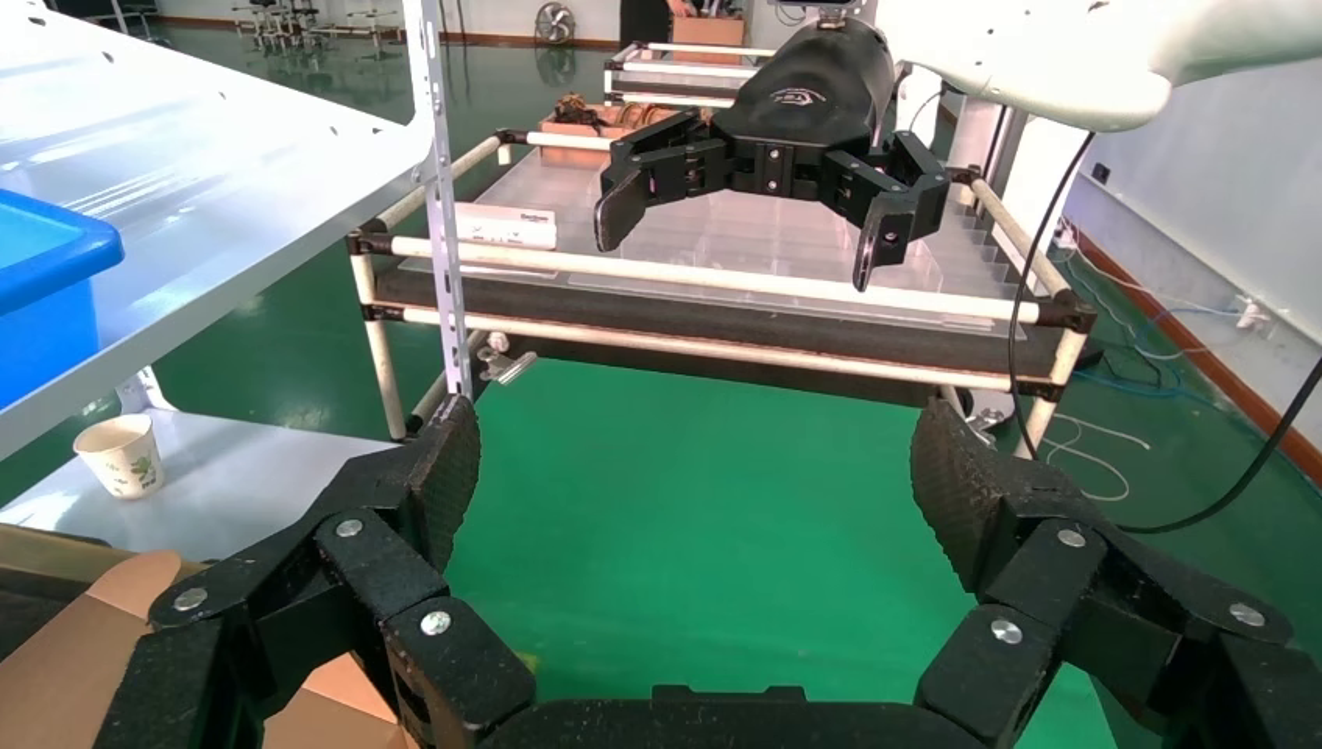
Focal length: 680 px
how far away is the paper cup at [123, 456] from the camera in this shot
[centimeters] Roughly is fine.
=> around 76 centimeters
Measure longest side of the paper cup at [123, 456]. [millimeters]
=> around 96 millimeters
